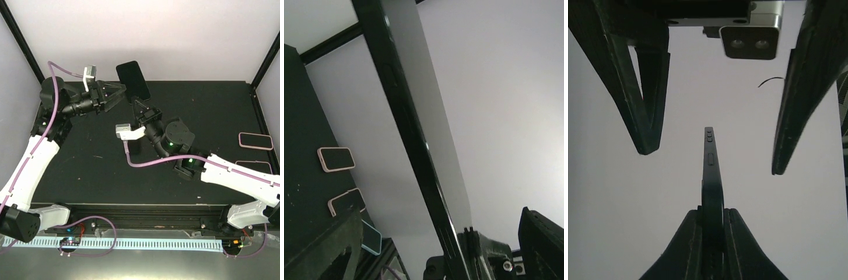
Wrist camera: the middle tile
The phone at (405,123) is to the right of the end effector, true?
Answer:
no
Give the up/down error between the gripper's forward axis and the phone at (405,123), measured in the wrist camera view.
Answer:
up: 4.6 cm
